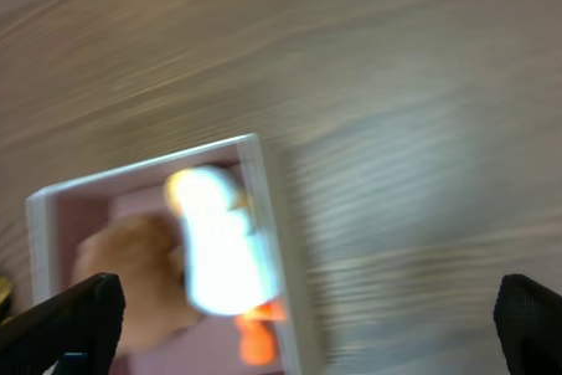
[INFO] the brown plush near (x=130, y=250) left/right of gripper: left
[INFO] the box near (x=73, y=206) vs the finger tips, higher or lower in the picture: higher
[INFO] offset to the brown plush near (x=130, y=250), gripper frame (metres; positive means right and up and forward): (-0.141, -0.138, 0.190)
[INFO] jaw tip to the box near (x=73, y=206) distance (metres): 0.336
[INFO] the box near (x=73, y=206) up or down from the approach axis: down
